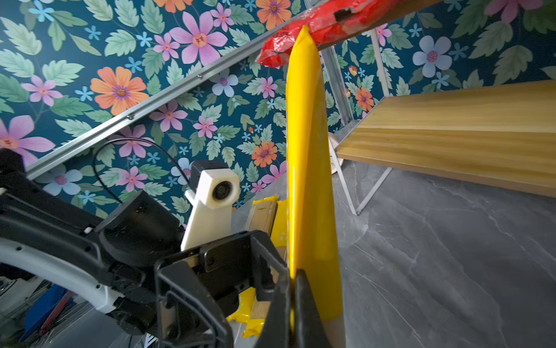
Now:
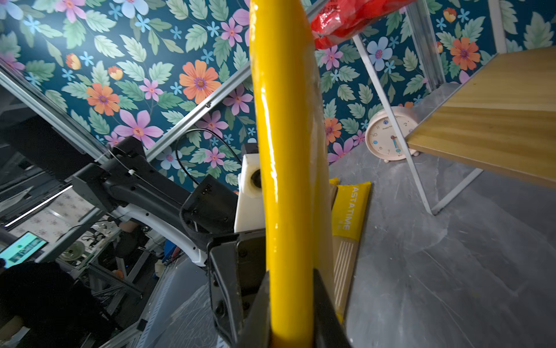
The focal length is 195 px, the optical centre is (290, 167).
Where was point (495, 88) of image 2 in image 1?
[386, 116]
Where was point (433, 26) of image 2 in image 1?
[343, 77]
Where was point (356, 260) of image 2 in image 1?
hidden
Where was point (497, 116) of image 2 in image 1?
[390, 132]
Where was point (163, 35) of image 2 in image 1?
[72, 31]
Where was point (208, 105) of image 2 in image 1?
[131, 117]
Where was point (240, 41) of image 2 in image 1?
[176, 57]
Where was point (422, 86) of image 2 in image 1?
[338, 121]
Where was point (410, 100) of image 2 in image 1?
[330, 131]
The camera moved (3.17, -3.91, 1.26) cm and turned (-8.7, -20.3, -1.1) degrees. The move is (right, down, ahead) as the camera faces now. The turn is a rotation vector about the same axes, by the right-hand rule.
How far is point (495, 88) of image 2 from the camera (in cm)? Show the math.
Match in image 1: (386, 116)
Lens distortion: small
Corrected for the turn = (386, 116) rotated by (8.7, 20.3, 1.1) degrees = (509, 63)
Disparity in y = 63 − 88 = -25 px
Pixels from centre = 63 − 167 = -104 px
Depth = (focal length × move down − pixels from centre × move ahead) / disparity = (195 × (-3.91) − (-104) × 1.26) / (-25) = (-762.45 − (-131.04)) / (-25) = -631.41 / (-25) = 25.3 cm
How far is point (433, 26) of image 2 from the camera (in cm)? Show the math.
Match in image 1: (343, 77)
Lens distortion: small, but non-square pixels can throw off triangulation
Estimated depth ≈ 56.5 cm
